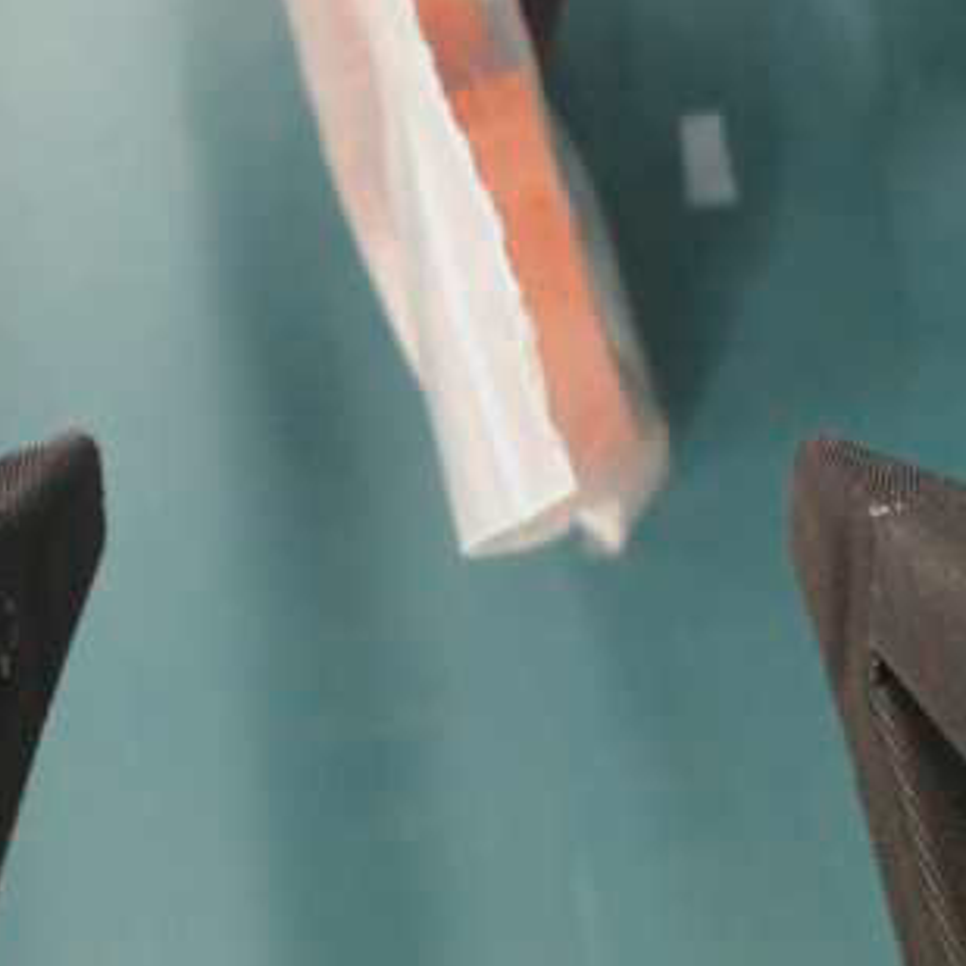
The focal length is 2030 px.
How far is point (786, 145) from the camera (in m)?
0.40
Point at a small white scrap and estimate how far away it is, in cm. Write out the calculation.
Location: (708, 154)
Edge pixels: (700, 111), (713, 210)
Apparent span = √((713 - 700)² + (210 - 111)²) = 100 px
True span ≈ 2.0 cm
Distance from the camera = focal length · true span / apparent span = 2030 · 2.0 / 100 = 40.6 cm
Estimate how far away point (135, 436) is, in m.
0.39
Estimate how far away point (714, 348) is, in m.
0.39
